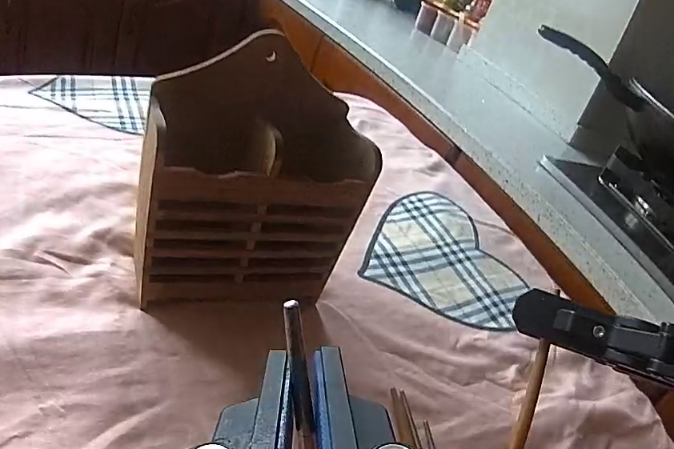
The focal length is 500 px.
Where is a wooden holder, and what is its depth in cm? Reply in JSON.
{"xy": [254, 201], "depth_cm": 30.1}
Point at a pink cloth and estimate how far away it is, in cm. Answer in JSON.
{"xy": [2, 353], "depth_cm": 26.0}
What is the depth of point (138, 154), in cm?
46.7
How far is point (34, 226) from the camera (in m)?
0.350
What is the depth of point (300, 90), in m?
0.330
